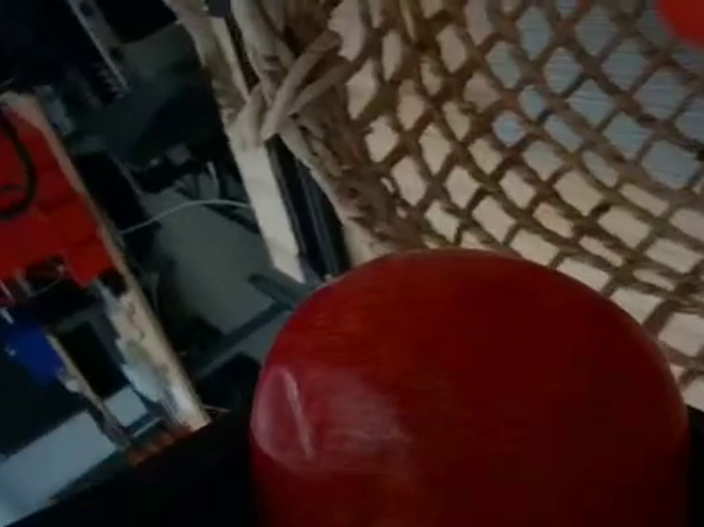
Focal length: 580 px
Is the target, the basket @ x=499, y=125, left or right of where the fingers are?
For the basket @ x=499, y=125, it's right.
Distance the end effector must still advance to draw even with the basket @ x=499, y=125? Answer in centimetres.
Still 19.5 centimetres.
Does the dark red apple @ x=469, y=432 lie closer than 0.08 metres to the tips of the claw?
Yep.
